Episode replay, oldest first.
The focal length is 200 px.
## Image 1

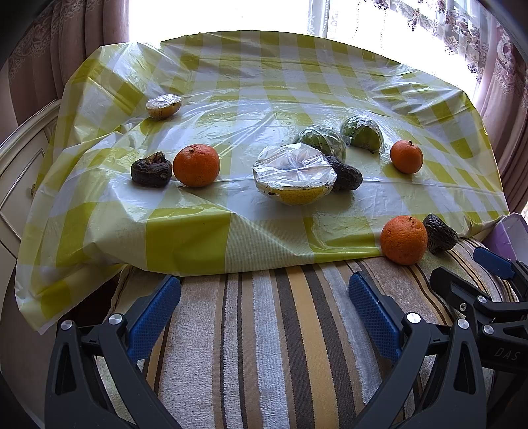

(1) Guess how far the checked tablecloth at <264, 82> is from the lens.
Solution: approximately 0.425 m
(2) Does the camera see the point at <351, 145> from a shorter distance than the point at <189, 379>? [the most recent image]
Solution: no
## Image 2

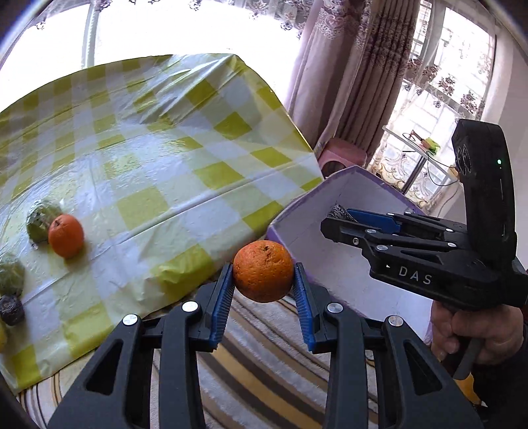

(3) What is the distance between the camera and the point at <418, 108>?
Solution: approximately 1.181 m
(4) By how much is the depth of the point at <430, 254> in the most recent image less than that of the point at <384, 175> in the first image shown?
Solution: 0.113 m
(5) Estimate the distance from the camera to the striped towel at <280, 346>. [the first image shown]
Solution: approximately 0.092 m
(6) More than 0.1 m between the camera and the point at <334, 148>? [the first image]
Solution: yes
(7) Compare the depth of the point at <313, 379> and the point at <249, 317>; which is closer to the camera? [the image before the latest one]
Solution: the point at <313, 379>
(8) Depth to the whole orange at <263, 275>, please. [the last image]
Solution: approximately 0.103 m
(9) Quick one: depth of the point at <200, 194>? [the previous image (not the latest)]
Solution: approximately 0.163 m
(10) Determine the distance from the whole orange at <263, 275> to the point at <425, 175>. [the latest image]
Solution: approximately 1.985 m
